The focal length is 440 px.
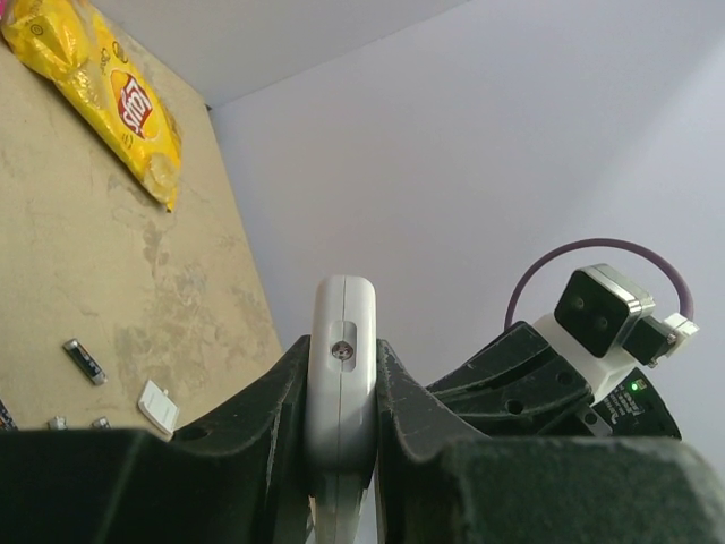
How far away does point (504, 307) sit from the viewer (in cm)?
75.2

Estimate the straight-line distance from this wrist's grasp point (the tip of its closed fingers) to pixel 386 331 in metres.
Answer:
0.64

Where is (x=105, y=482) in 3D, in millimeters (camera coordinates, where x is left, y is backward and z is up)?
(20, -33, -15)

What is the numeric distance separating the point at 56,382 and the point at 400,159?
62.4cm

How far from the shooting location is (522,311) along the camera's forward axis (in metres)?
0.75

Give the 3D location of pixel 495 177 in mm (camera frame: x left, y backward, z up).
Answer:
(-219, -768, 171)

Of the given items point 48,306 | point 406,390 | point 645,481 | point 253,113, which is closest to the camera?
point 645,481

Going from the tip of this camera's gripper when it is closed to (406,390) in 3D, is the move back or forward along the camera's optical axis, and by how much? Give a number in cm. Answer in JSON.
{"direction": "back", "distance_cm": 4.9}

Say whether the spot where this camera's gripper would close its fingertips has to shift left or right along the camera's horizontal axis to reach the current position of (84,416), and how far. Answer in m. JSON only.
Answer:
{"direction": "left", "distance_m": 0.207}

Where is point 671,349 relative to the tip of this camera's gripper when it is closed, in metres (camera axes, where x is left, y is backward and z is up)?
(-0.174, -0.093, -0.016)

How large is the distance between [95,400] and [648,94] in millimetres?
891

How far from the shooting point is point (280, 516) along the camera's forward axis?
8.3 centimetres

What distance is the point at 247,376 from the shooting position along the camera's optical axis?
61.1 centimetres

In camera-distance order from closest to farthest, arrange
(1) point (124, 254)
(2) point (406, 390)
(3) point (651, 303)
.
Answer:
(2) point (406, 390), (3) point (651, 303), (1) point (124, 254)

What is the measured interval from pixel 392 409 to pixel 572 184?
0.77m

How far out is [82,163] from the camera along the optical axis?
1.383 feet

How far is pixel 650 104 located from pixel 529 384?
2.385 feet

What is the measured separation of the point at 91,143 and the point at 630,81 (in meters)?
0.81

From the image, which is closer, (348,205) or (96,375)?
(96,375)

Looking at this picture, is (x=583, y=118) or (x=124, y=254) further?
(x=583, y=118)

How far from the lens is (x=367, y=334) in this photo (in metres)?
0.11

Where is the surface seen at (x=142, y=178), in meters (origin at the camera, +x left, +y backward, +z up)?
(0.254, -0.489, 0.108)

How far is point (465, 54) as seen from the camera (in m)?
0.79

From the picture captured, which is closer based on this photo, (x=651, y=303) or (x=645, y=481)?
(x=645, y=481)

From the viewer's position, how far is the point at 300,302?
80.3 centimetres

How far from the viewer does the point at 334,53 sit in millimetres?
813

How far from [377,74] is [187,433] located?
83.7 cm
